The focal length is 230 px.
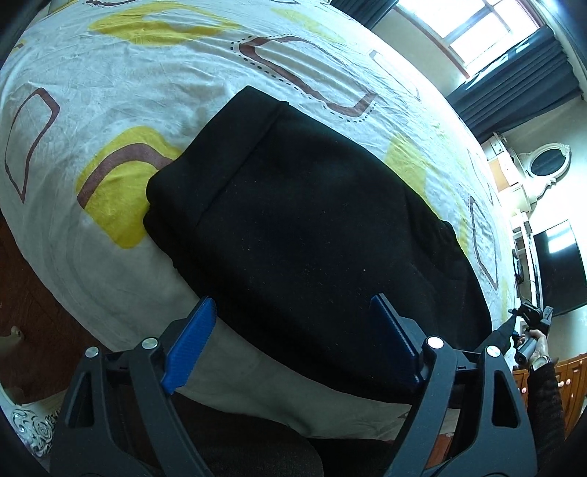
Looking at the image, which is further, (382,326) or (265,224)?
(265,224)

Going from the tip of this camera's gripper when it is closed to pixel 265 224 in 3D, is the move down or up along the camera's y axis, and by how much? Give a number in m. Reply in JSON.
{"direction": "up", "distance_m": 0.042}

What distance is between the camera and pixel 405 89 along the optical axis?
52.3 cm

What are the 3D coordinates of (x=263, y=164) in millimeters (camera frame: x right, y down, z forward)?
(-21, -50, 151)

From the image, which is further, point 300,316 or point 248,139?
point 248,139

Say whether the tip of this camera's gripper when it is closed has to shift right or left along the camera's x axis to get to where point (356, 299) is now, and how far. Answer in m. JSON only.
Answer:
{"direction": "right", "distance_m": 0.044}

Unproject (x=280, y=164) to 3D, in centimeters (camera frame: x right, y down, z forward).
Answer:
(-0.9, -5.2, 15.6)

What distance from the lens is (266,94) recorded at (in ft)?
0.55

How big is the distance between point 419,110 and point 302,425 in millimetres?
734

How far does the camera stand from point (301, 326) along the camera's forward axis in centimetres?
12.4

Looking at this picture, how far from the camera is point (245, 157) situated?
0.476ft

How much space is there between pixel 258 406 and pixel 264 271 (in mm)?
150

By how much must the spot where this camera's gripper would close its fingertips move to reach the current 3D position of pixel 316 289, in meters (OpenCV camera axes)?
(0.015, -0.002, 0.006)

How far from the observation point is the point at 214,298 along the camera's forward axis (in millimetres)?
119

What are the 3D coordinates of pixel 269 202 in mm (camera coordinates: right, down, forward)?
(-15, -22, 142)

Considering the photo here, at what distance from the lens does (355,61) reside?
410 millimetres

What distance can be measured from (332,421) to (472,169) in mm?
901

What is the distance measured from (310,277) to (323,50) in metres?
0.47

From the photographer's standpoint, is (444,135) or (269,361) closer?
(269,361)

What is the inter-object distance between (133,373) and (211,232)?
8.4 cm

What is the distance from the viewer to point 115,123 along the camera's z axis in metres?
0.12

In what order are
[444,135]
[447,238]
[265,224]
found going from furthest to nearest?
[444,135], [447,238], [265,224]

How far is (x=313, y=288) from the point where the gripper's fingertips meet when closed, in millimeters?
14

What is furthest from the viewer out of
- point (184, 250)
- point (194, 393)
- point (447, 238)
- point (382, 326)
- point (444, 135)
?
point (444, 135)

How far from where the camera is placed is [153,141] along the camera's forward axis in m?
0.14

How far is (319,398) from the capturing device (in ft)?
0.50

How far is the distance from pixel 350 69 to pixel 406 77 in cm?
50.1
